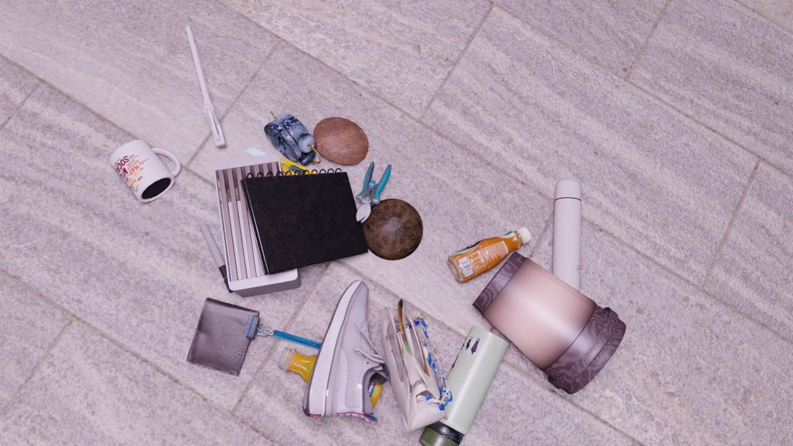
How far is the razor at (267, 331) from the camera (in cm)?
103.0
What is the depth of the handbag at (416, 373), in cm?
95.0
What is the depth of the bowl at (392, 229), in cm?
108.4
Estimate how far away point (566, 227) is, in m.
1.090
